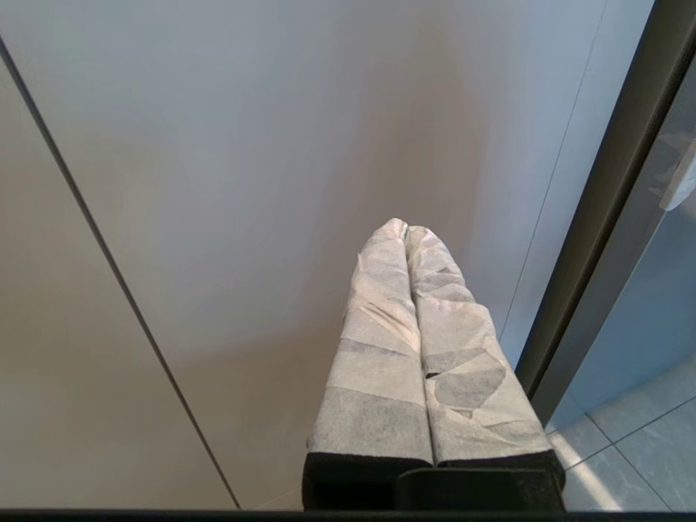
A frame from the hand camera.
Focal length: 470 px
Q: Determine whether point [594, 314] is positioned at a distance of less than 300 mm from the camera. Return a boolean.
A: False
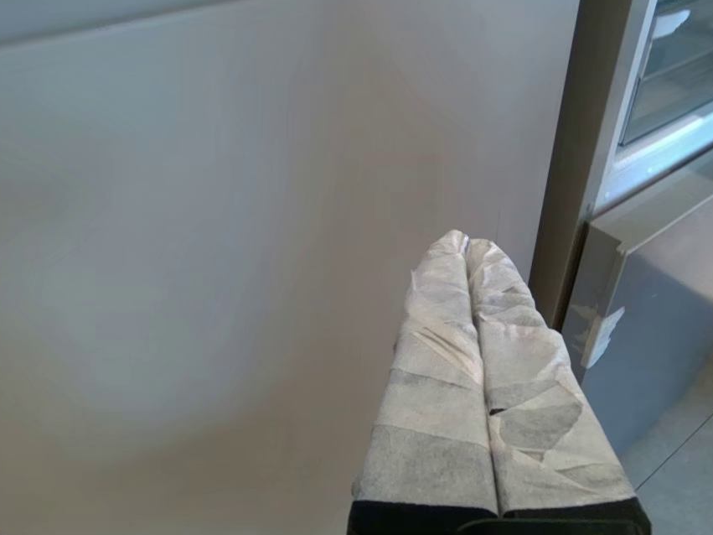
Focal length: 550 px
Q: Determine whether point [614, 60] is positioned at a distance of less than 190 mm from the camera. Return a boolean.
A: False
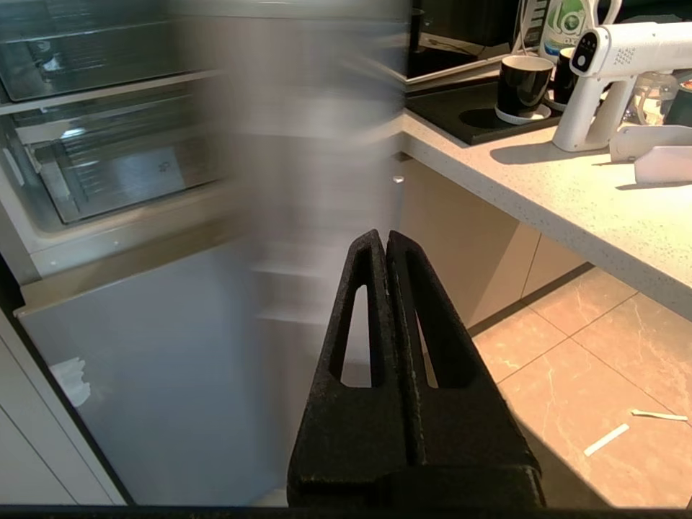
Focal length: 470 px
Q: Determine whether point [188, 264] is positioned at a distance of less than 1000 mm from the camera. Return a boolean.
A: True
